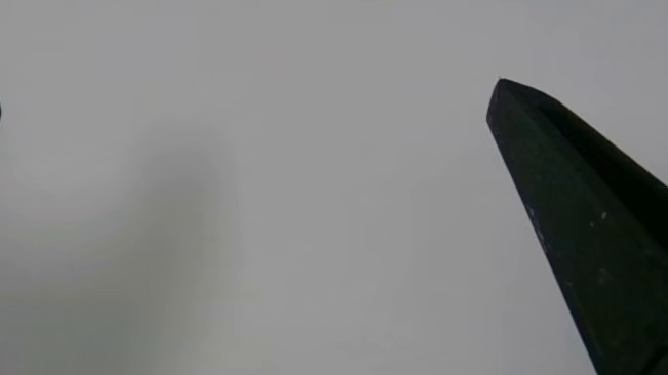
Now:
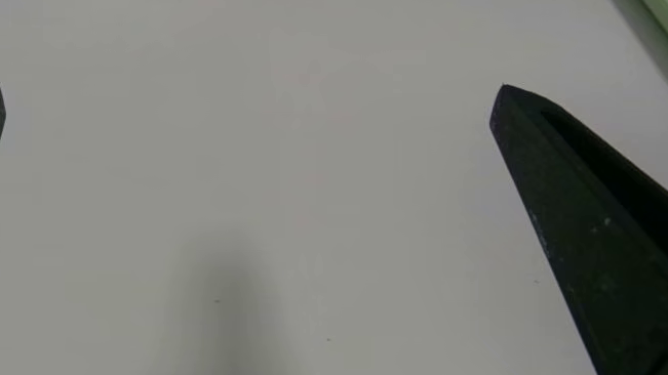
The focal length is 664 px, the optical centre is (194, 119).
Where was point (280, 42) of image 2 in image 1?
[322, 84]
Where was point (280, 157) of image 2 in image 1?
[311, 239]
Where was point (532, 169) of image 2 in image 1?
on the gripper
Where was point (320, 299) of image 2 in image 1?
out of view
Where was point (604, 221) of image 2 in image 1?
on the gripper
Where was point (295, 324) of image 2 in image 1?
out of view
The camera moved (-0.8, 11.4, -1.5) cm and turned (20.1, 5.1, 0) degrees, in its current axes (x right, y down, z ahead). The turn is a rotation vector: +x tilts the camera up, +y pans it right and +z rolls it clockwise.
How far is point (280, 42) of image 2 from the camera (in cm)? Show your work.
Match in image 1: (322, 84)
Lens distortion: small
Without the rotation = (322, 84) rotated by (-20.1, -5.1, 0) degrees = (265, 322)
Shift in y = 322 - 42 = 280 px
Pixels from centre = 322 - 119 = 203 px
Depth = (focal length · move down - pixels from centre · move ahead) / shift = (664 · 11.4 - 203 · (-1.5)) / 280 = (7569.6 - (-304.5)) / 280 = 7874.1 / 280 = 28.1 cm
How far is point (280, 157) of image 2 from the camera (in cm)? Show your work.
Match in image 1: (311, 239)
Lens distortion: small
Without the rotation = (311, 239) rotated by (-20.1, -5.1, 0) degrees = (262, 504)
Shift in y = 504 - 157 = 347 px
Pixels from centre = 504 - 119 = 385 px
Depth = (focal length · move down - pixels from centre · move ahead) / shift = (664 · 11.4 - 385 · (-1.5)) / 347 = (7569.6 - (-577.5)) / 347 = 8147.1 / 347 = 23.5 cm
